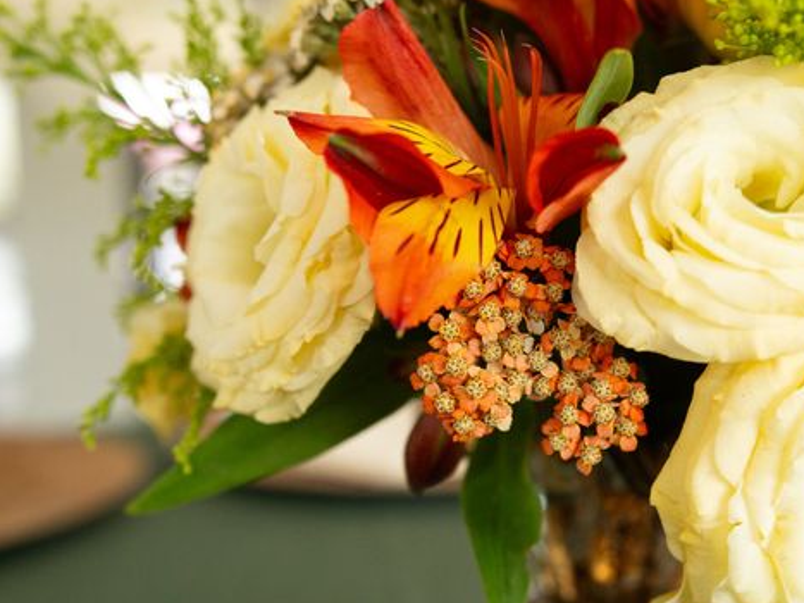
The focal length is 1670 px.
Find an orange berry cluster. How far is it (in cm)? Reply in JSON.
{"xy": [529, 359], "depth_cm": 27.8}
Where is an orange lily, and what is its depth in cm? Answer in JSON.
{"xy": [446, 162], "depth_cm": 27.3}
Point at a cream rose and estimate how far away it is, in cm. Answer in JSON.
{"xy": [766, 214], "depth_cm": 26.7}
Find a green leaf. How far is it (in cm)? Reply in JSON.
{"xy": [503, 526], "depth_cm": 32.6}
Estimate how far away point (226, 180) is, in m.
0.313
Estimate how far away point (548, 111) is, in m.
0.287
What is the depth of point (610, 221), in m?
0.269
